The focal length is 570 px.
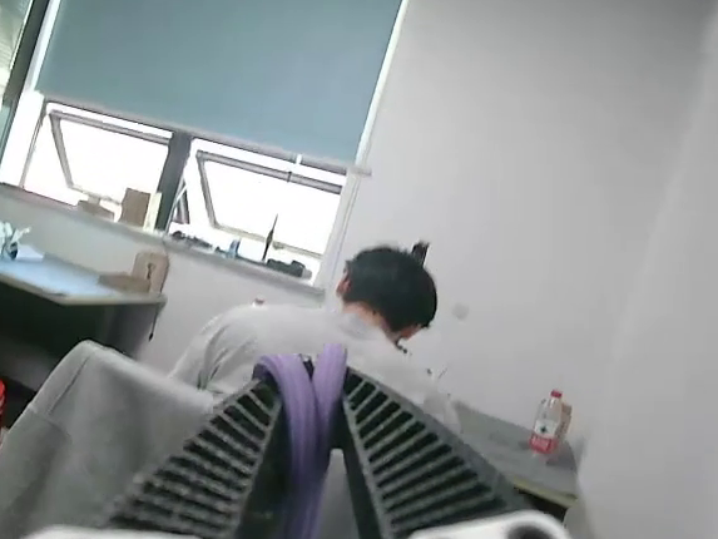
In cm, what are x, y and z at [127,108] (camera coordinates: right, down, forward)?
(-109.0, -75.8, 266.8)

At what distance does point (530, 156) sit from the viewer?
210.6 centimetres

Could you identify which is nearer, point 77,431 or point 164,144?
point 77,431

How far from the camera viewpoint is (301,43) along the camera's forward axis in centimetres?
243.2

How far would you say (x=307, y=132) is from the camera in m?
2.401

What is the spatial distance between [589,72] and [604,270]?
72.0cm

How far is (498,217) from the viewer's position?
212.7 cm

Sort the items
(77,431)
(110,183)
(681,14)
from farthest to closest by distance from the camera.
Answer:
(110,183) → (681,14) → (77,431)

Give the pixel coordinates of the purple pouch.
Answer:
(298, 449)

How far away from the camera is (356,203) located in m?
2.298

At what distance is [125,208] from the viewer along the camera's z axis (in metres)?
2.655

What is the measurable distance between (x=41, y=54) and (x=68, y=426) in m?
2.830

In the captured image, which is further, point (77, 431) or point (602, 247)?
point (602, 247)

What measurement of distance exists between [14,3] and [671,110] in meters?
2.993

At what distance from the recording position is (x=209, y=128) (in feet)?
8.316

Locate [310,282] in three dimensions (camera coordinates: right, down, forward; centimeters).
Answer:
(-20.7, 5.6, 239.1)

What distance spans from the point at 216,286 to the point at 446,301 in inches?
40.20

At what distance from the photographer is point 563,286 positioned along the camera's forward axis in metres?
2.049
